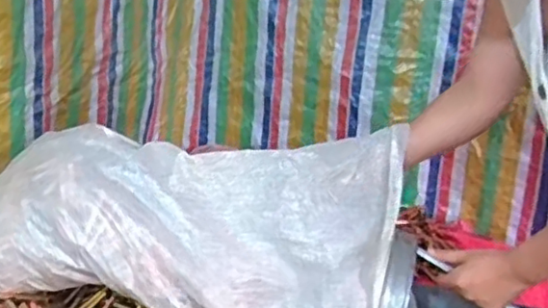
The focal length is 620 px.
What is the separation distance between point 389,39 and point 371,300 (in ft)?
2.815

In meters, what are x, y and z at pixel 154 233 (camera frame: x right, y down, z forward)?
(-0.168, 0.111, 0.861)

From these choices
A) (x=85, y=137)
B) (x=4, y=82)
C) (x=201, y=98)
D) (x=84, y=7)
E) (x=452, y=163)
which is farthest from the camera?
(x=201, y=98)

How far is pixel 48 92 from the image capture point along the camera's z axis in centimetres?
133.2

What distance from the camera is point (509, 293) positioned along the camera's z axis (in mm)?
878

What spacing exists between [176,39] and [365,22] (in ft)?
1.746

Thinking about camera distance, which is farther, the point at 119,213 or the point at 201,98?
the point at 201,98

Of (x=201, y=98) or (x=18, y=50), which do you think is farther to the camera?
(x=201, y=98)

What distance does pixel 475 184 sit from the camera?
1.640m

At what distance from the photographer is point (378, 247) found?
0.910 metres

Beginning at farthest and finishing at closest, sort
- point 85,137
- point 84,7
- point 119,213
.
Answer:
point 84,7 → point 85,137 → point 119,213

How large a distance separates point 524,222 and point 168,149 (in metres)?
1.026

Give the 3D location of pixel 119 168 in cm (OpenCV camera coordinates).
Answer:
(-22.9, 2.3, 90.3)

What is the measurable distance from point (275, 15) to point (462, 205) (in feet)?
2.222

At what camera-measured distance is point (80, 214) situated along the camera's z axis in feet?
2.810

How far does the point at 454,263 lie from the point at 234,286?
306mm

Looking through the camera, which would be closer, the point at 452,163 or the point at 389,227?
the point at 389,227

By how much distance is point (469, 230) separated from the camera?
166.8cm

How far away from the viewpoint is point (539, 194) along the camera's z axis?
5.094ft

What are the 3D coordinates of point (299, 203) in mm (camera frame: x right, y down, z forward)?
(34, 72, 929)

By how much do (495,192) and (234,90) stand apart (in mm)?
722

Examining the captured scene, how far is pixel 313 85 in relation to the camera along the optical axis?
1684mm

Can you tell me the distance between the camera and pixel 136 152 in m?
0.931
